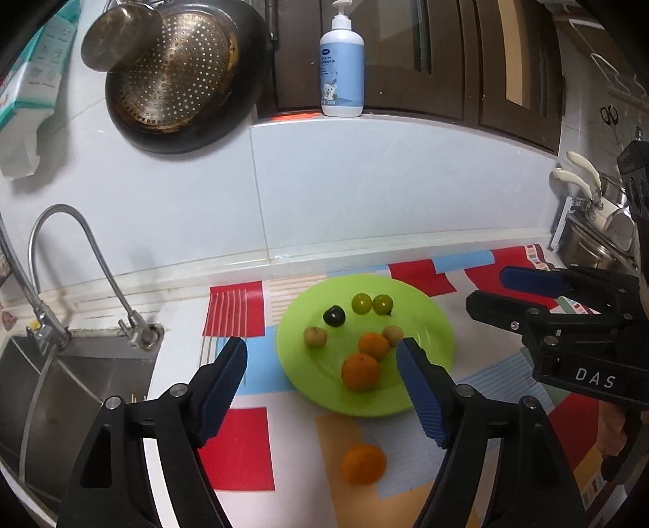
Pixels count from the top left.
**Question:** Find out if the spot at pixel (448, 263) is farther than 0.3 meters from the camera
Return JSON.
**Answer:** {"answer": true}

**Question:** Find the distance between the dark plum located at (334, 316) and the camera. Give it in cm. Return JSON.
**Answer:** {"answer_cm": 30.9}

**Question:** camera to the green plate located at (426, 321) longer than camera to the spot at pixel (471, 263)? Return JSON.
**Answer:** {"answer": false}

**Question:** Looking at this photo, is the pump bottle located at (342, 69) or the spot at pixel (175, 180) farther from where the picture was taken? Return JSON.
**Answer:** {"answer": "spot at pixel (175, 180)"}

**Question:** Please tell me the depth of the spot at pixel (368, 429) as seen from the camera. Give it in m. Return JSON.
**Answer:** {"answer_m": 0.213}

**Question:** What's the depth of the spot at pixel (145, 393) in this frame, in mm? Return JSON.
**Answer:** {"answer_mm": 246}

